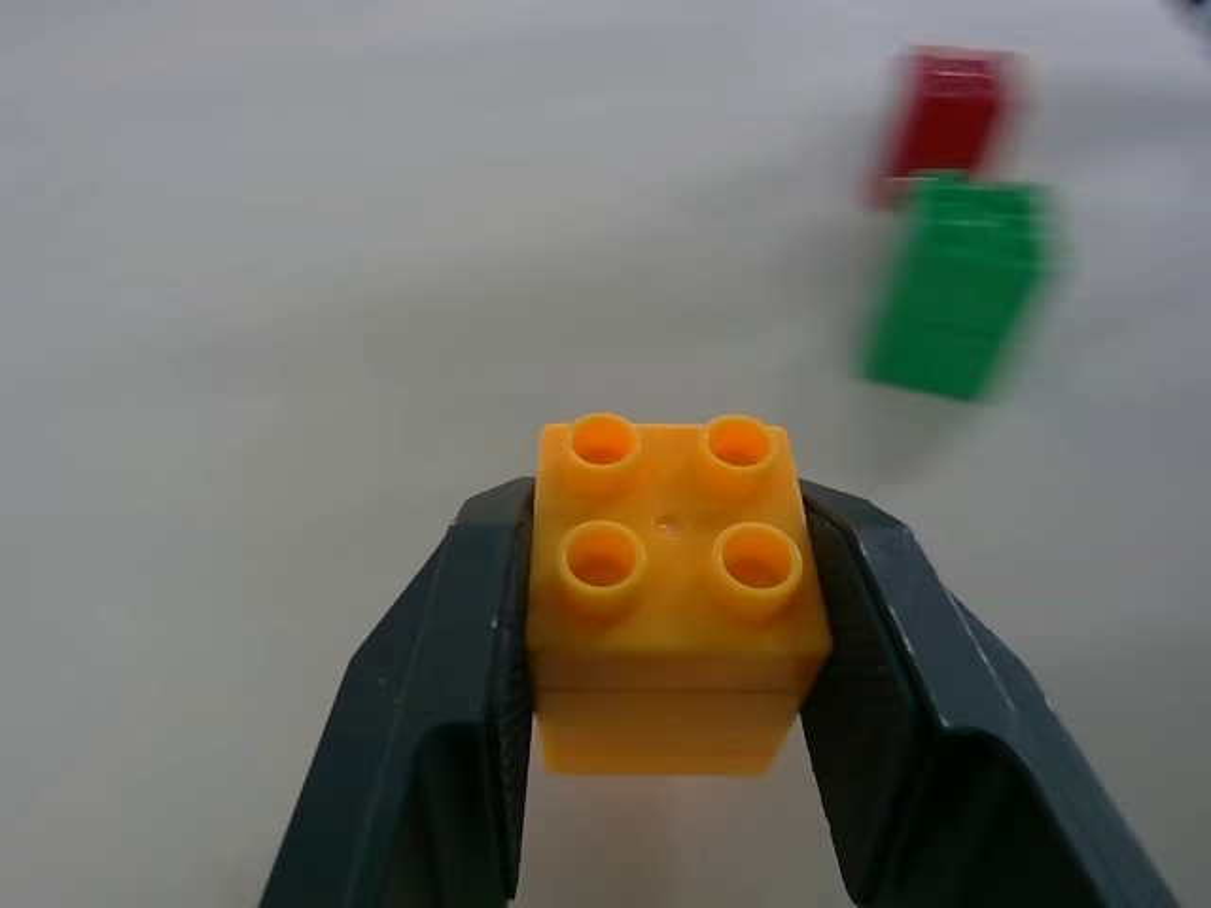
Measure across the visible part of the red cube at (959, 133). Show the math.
Real size ≈ 2.8 cm
Endpoints: (899, 115), (993, 144)
Size in the image = √((993 − 899)² + (144 − 115)²) = 98 px
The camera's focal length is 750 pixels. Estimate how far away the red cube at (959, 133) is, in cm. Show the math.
Depth = focal length × real size ÷ size in the image = 750 × 2.8 ÷ 98 = 21.4 cm
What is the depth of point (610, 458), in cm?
9.2
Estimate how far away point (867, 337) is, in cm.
17.8
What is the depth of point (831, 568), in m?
0.077
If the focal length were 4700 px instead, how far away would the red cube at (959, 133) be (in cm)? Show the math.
Depth = focal length × real size ÷ size in the image = 4700 × 2.8 ÷ 98 = 134.3 cm
